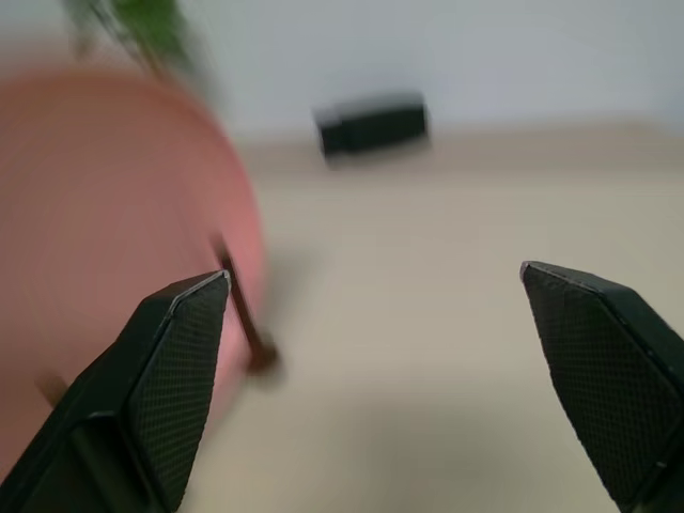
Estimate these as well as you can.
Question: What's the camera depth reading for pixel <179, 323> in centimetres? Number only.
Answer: 7

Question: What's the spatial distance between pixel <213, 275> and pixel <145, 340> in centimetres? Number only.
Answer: 3

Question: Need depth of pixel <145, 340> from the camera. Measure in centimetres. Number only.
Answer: 7

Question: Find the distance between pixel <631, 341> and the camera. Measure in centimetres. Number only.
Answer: 6

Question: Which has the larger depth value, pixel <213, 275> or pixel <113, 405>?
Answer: pixel <213, 275>

